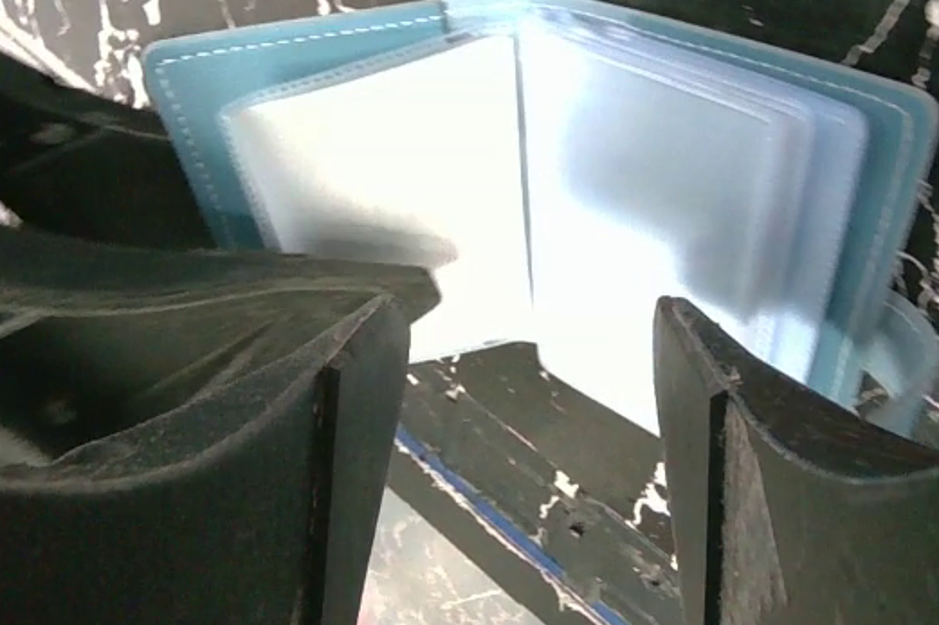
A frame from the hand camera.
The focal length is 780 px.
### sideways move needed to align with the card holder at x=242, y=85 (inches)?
Roughly 2.2 in left for the card holder at x=242, y=85.

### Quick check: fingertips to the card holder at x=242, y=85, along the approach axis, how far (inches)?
1.5 in in the pointing direction.

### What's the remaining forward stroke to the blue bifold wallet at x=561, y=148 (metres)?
The blue bifold wallet at x=561, y=148: 0.034 m.

